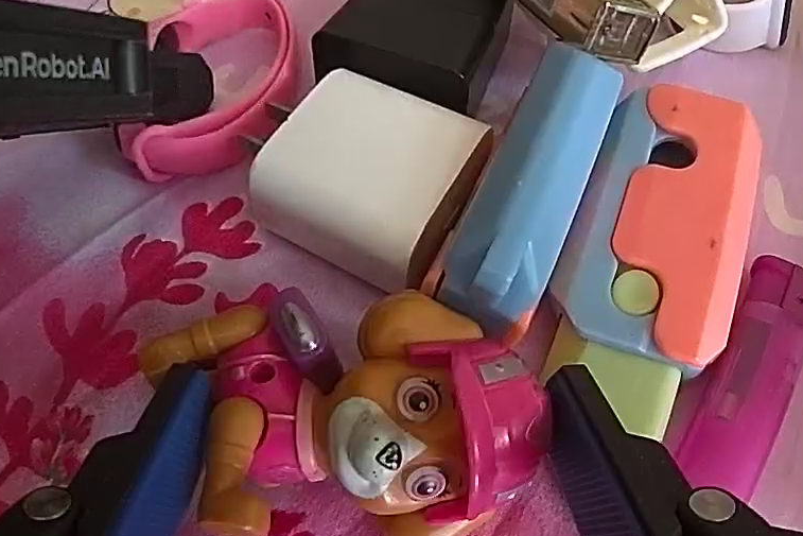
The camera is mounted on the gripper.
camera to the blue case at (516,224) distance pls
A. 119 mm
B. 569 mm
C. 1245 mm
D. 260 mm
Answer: A
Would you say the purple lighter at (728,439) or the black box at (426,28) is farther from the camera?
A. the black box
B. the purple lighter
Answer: A
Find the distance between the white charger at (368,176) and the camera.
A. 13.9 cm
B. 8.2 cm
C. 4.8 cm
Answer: A
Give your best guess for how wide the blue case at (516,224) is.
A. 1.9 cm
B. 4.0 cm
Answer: A
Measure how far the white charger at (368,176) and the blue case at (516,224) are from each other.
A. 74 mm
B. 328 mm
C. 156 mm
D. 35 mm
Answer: D
